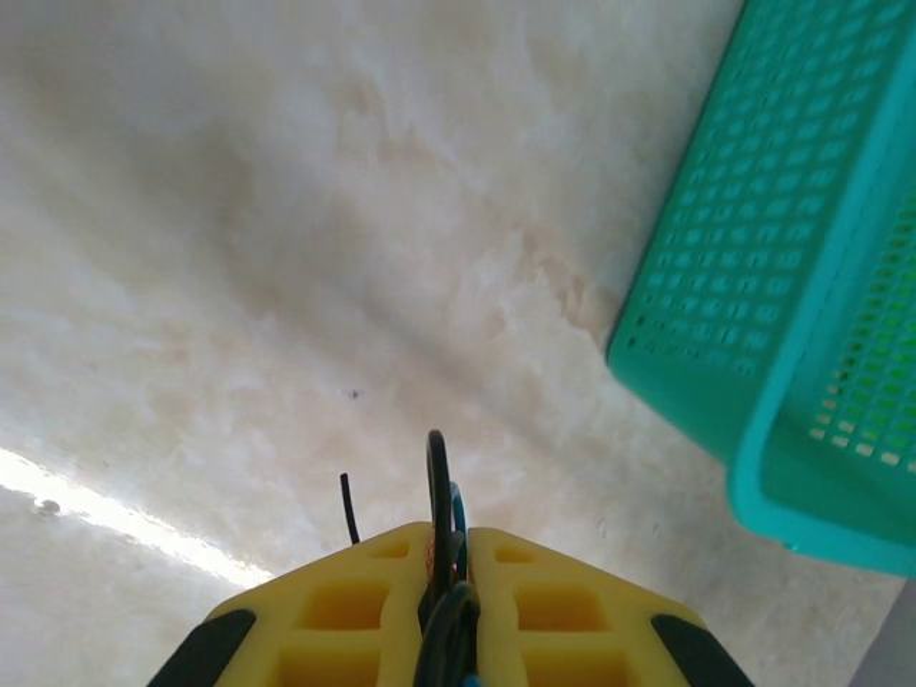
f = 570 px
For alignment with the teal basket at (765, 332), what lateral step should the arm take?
4.3 inches to the right

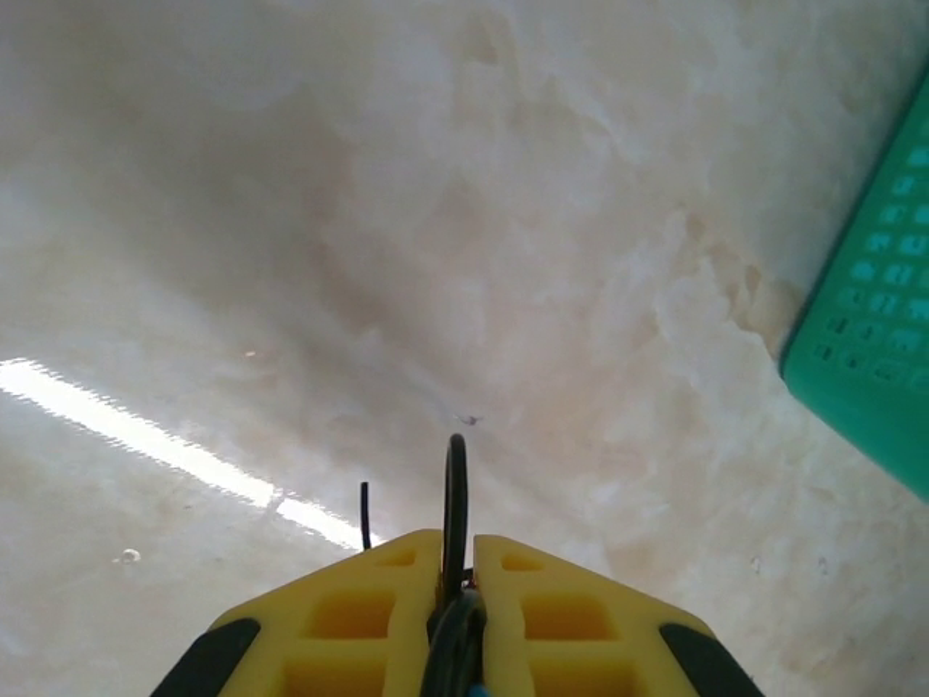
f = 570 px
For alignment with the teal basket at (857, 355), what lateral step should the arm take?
5.4 inches to the right

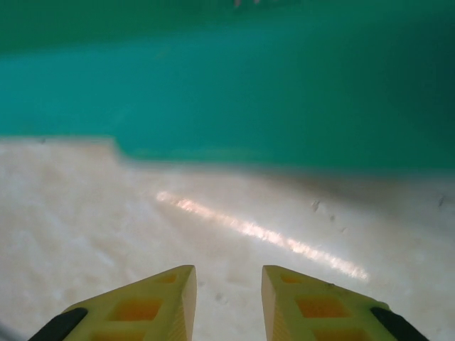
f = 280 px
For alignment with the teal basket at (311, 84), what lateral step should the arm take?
1.5 inches to the right

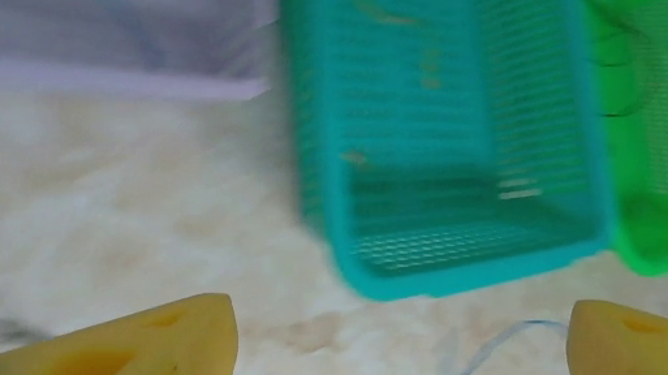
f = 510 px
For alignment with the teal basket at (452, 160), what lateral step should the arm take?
1.7 inches to the right

